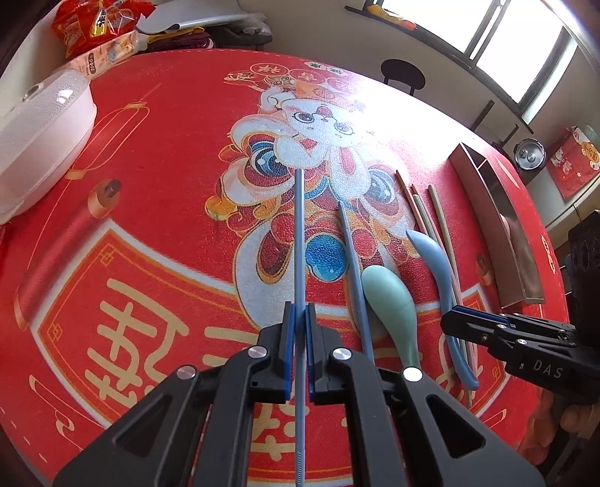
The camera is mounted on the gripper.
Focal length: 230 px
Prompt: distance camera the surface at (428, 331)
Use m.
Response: Looks like 0.162 m.

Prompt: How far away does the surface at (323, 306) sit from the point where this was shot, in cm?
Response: About 15.6 cm.

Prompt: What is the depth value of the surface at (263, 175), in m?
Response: I'd estimate 0.199 m.

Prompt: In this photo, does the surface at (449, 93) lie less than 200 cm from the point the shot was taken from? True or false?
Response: true

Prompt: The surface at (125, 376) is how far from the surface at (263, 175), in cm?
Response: That's roughly 19.6 cm.

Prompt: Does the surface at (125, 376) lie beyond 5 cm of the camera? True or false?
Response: true

